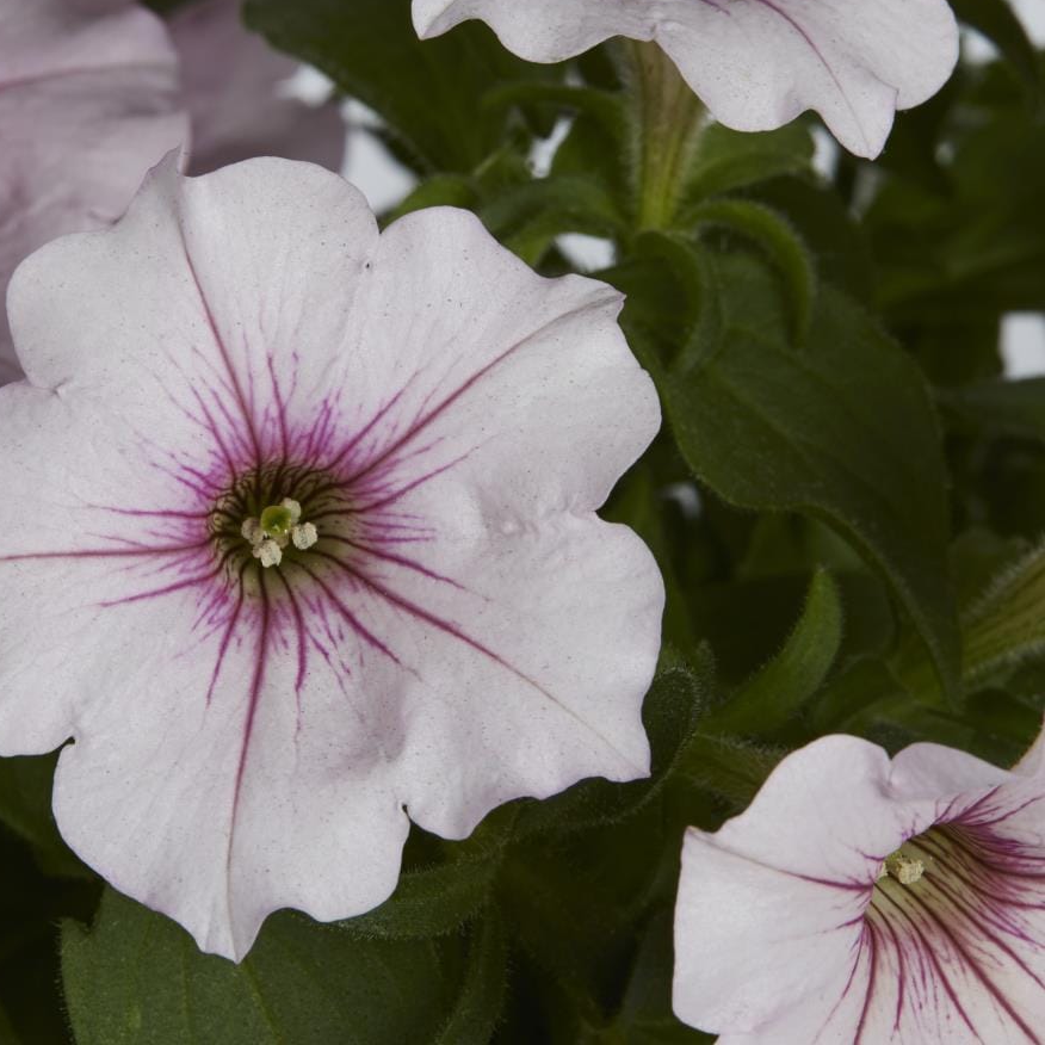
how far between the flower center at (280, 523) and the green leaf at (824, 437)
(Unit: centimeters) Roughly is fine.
about 5 centimetres
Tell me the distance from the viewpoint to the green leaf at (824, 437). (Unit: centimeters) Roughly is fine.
about 25 centimetres
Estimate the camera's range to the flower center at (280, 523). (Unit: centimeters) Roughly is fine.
about 22 centimetres
